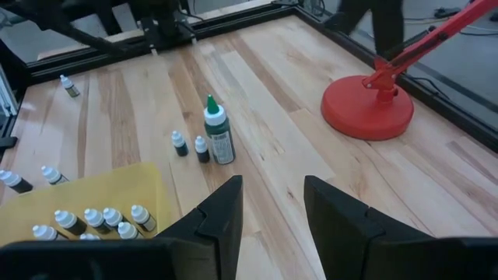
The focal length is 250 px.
Measuring each object's horizontal distance from the right edge of the image, which is farther, the larger green bottle near x=216, y=124 or the dark food coloring bottle near x=68, y=221?

the dark food coloring bottle

If crop_x is updated from the larger green bottle near x=216, y=124's center x to the dark food coloring bottle near x=68, y=221's center x, does the crop move toward the right or left?

left

